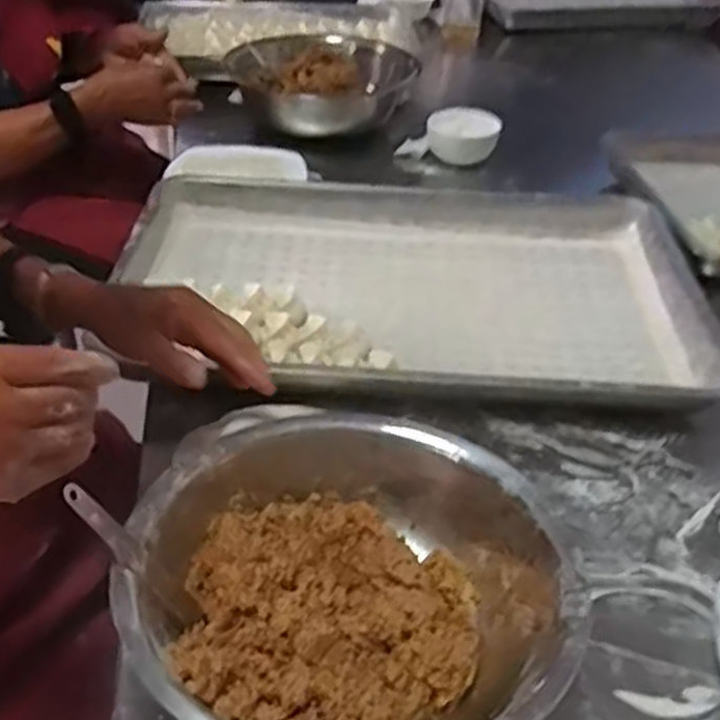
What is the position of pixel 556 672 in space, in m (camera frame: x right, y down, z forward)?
(0.109, 0.174, 0.445)

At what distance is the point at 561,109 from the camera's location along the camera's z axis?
129.6 cm

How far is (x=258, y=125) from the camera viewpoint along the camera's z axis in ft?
4.470

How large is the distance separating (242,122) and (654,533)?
3.248 ft

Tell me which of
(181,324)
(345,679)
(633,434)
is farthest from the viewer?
(633,434)

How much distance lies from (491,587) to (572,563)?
0.258 ft

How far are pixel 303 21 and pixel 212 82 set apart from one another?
28.4cm

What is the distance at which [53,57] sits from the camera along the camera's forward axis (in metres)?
1.196

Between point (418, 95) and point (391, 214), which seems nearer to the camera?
point (391, 214)

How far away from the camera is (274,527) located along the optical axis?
1.805ft

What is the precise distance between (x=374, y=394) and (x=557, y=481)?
0.570 feet

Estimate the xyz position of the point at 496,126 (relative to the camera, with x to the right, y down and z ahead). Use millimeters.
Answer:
(179, -303, 1191)

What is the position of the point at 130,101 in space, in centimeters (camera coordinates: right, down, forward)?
(-30.9, -33.6, 114.8)

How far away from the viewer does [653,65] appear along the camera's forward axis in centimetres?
136.5

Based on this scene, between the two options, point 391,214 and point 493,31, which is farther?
point 493,31

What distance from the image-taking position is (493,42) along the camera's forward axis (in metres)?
1.717

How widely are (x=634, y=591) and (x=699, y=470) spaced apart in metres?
0.161

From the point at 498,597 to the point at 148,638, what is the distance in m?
0.243

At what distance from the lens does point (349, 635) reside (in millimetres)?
510

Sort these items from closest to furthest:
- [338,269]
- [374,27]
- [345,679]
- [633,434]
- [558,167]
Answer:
[345,679] < [633,434] < [338,269] < [558,167] < [374,27]

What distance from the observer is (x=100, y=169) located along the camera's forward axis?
1.176m

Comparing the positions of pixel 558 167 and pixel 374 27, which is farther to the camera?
pixel 374 27

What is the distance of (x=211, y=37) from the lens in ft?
5.239
